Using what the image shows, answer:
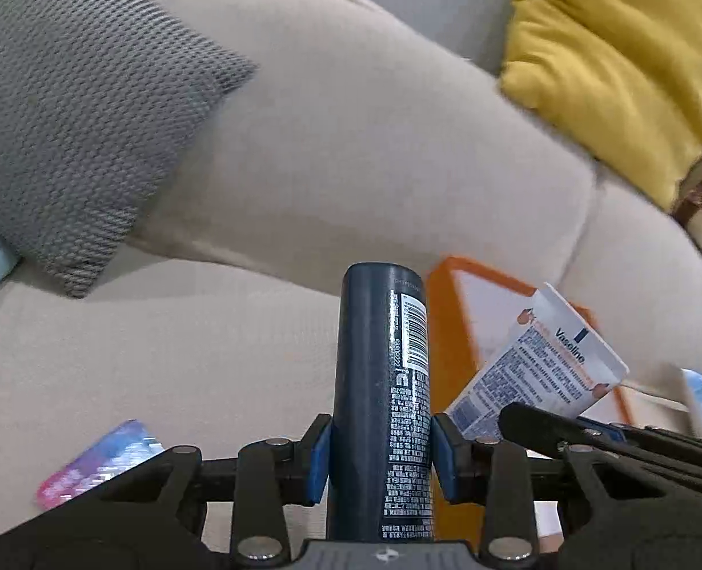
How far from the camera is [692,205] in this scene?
0.630 m

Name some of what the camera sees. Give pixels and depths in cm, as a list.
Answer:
- yellow cushion (624, 60): 42.5 cm
- blue-pink packet (98, 464): 22.7 cm
- dark blue spray can (381, 374): 13.6 cm
- orange box (450, 329): 32.0 cm

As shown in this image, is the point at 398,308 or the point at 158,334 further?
the point at 158,334

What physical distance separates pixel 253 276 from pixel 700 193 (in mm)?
839

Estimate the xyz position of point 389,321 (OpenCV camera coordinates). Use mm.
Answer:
(13, 13, 146)

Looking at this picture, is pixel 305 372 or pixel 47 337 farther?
pixel 305 372

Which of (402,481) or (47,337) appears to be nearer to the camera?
(402,481)

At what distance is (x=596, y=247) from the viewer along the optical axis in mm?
533

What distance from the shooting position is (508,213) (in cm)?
48.2

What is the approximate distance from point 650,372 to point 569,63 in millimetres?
586

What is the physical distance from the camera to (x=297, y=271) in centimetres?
46.9

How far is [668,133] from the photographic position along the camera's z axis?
0.484 m

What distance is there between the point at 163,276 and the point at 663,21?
716mm

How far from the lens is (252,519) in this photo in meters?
0.066

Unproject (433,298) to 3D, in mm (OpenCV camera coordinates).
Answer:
(71, 11, 356)

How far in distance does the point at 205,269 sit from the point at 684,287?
2.568 feet

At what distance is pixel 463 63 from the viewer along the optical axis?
1.484 ft

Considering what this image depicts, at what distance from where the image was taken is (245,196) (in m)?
0.418
